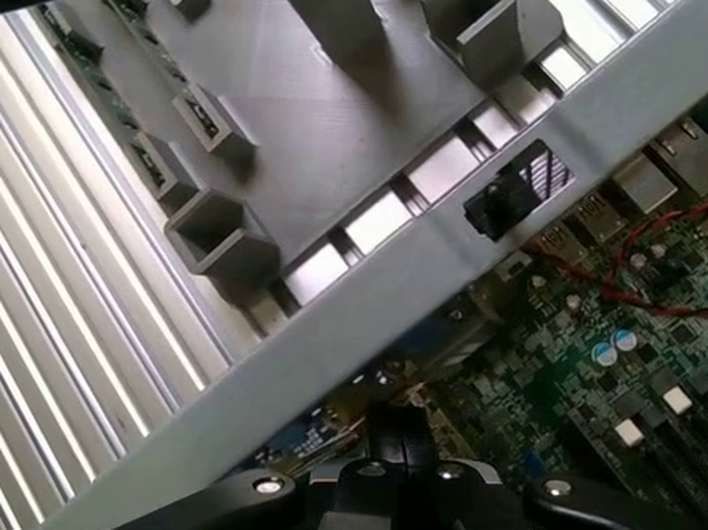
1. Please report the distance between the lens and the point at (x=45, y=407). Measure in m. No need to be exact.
0.35m
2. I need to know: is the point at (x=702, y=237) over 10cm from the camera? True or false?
True
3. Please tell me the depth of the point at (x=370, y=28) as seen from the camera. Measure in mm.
305mm
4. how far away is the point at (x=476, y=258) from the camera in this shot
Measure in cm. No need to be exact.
12cm
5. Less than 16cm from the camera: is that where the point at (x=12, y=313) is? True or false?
False
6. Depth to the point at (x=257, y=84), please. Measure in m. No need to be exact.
0.32m
